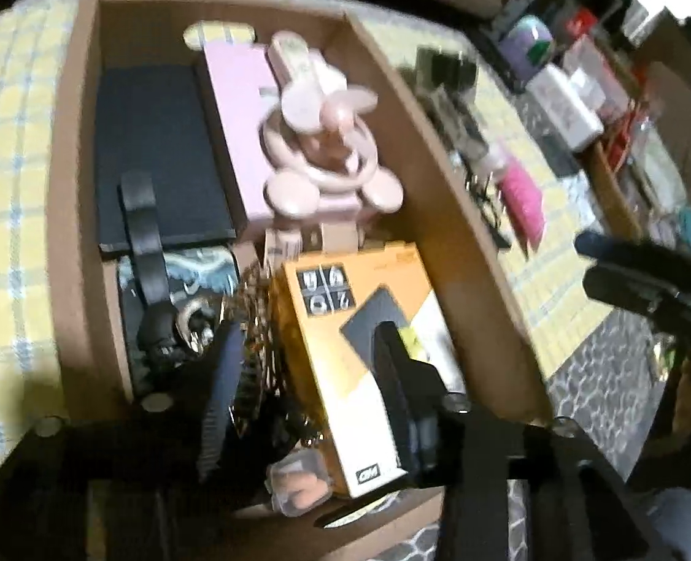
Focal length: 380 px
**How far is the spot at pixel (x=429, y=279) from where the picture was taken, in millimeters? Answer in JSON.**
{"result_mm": 262}

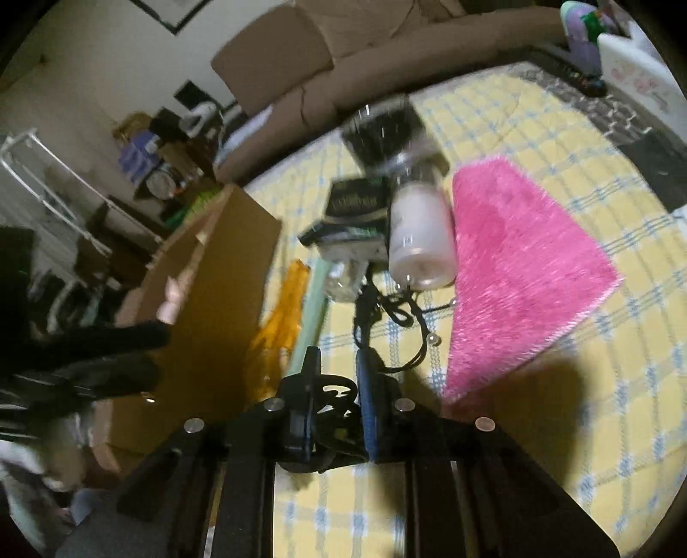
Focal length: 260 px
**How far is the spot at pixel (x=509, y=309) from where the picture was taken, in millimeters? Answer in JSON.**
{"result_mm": 125}

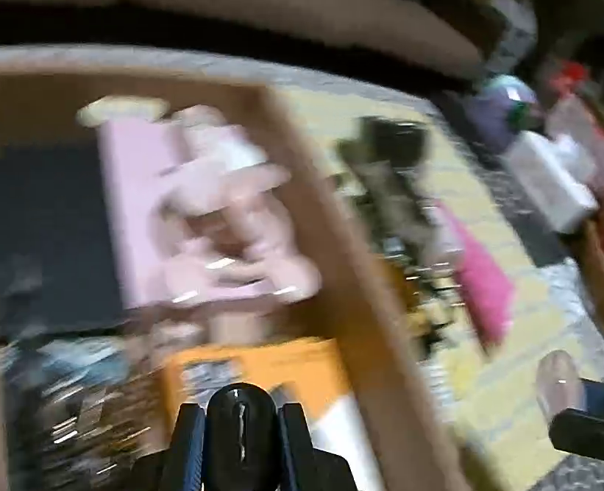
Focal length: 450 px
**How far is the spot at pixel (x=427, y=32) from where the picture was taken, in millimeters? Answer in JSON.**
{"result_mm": 1307}

